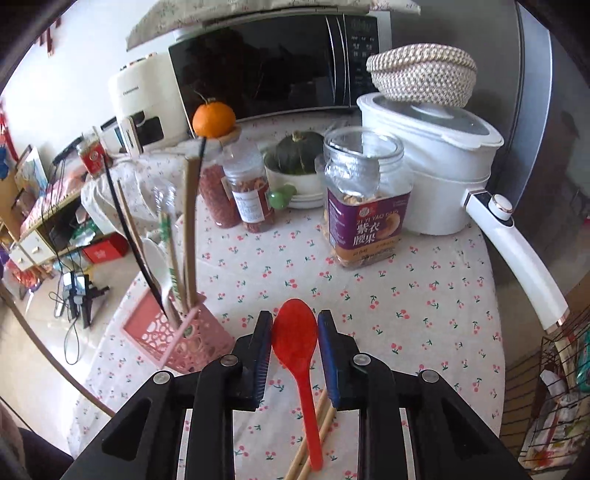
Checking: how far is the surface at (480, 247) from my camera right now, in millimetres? Maybe 290 mm.
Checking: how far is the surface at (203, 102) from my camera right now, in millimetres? Maybe 380 mm.
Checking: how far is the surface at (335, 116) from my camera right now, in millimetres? Maybe 474 mm.
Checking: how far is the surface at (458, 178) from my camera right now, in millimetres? Maybe 216 mm.
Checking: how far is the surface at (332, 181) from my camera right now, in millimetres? Maybe 227 mm.
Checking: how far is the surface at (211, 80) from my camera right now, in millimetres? Maybe 344 mm.
